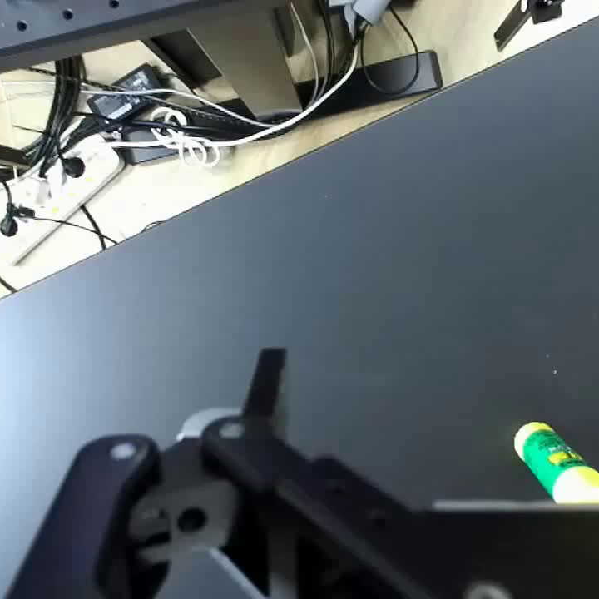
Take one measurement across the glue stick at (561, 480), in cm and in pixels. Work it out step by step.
Physical size: about 3.0 cm
Edges: (548, 495), (582, 459)
Size in the image = sqrt((582 - 548)^2 + (495 - 459)^2) = 50 px
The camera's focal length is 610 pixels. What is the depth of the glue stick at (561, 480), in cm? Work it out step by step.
Depth = focal length * physical size / size in the image = 610 * 3.0 / 50 = 36.6 cm
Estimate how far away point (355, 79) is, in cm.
132.4
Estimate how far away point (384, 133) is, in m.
0.42
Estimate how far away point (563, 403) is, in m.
0.44
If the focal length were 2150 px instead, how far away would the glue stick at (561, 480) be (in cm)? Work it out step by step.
Depth = focal length * physical size / size in the image = 2150 * 3.0 / 50 = 129.0 cm
